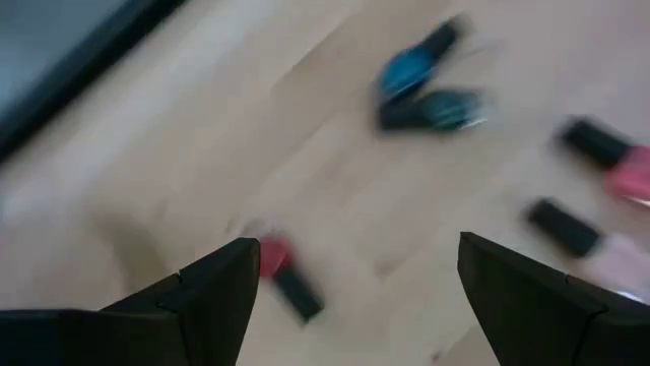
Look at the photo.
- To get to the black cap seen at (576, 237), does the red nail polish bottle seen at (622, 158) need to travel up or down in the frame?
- Down.
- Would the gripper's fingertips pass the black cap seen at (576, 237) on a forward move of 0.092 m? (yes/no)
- Yes.
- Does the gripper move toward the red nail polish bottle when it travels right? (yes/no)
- Yes.
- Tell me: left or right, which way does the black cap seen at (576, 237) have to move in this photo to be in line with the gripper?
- Left.
